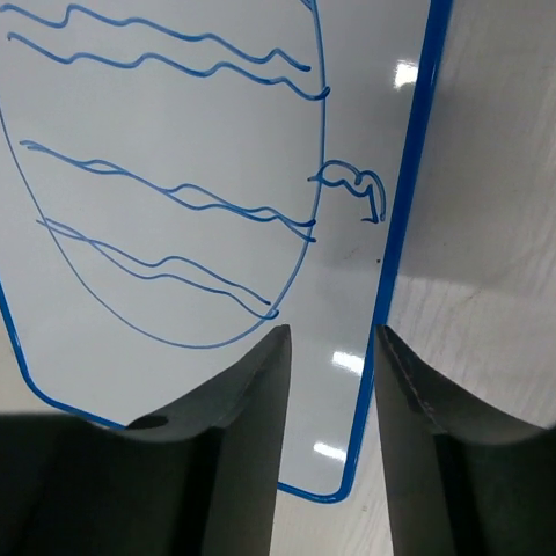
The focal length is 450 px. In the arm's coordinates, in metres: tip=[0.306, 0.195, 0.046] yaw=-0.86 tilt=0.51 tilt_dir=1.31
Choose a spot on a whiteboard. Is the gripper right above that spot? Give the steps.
Whiteboard: at (184, 182)
Spot straight below the gripper: (356, 292)
Error right in the image ≈ -0.070 m
Error up in the image ≈ 0.039 m
Image right, in the arm's axes = (cos(yaw), sin(yaw)) = (cos(-0.86), sin(-0.86)) = (0.652, -0.758)
Image up, in the arm's axes = (-sin(yaw), cos(yaw)) = (0.758, 0.652)
Move = error right × image right + error up × image up = -0.070 × (0.652, -0.758) + 0.039 × (0.758, 0.652) = (-0.016, 0.078) m
Goal = tip + move = (0.306, 0.195) + (-0.016, 0.078) = (0.290, 0.273) m
Distance to move = √((-0.016)² + 0.078²) = 0.080 m
Lined up (within 0.02 m)? 0.080 ≥ 0.02, so no
